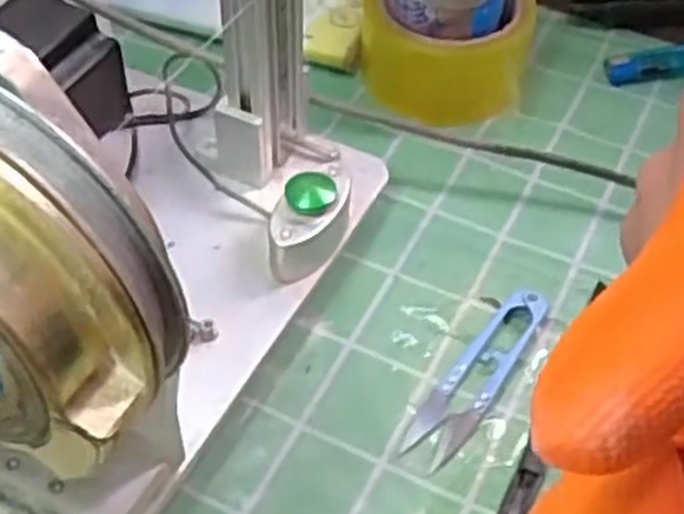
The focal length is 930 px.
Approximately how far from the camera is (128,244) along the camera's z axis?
0.230 meters

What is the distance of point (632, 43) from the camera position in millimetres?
577

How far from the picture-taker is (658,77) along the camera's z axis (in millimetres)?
556

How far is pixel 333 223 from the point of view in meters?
0.425

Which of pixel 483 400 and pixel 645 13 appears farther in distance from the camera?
pixel 645 13

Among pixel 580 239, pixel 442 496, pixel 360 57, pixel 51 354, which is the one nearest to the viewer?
pixel 51 354

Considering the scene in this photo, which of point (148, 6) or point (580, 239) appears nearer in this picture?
point (580, 239)

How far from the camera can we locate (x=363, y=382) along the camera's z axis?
415mm

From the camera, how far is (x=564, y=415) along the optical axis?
0.119 metres

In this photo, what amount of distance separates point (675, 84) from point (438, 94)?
5.81 inches

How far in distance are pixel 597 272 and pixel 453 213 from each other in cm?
7.8

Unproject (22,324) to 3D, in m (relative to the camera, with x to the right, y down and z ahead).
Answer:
(-0.076, 0.016, 0.219)

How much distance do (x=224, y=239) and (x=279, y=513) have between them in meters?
0.133

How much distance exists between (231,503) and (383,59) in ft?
0.862

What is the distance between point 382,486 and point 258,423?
0.059 m

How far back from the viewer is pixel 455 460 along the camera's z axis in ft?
1.281

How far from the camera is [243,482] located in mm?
380

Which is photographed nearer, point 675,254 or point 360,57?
point 675,254

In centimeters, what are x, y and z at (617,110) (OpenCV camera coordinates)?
(15.8, -8.4, 54.0)

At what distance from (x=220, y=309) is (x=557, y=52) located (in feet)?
0.946

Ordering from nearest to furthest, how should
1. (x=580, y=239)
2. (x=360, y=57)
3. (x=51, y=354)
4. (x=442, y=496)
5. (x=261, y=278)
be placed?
(x=51, y=354)
(x=442, y=496)
(x=261, y=278)
(x=580, y=239)
(x=360, y=57)

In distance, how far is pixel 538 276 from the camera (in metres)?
0.455

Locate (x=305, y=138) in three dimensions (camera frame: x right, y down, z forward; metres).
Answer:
(-0.019, -0.061, 0.479)
